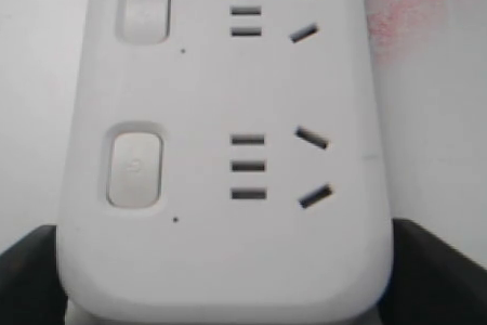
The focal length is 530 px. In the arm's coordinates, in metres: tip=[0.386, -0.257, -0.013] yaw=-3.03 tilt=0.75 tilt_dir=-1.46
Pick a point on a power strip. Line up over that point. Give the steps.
Power strip: at (224, 211)
Where the gripper would land: (226, 283)
Gap right in the picture ≈ -0.001 m
Gap up in the picture ≈ 0.010 m
Picture right, in the arm's axes = (cos(yaw), sin(yaw)) = (cos(-3.03), sin(-3.03)) = (-0.994, -0.111)
Picture up, in the arm's axes = (-sin(yaw), cos(yaw)) = (0.111, -0.994)
Move = gap right · picture right + gap up · picture up = -0.001 · (-0.994, -0.111) + 0.010 · (0.111, -0.994) = (0.002, -0.010) m
Goal = tip + move = (0.386, -0.257) + (0.002, -0.010) = (0.388, -0.267) m
Length of the move = √(0.002² + (-0.010)²) = 0.010 m
Lined up to begin with (within 0.02 m)? 0.010 < 0.02, so yes
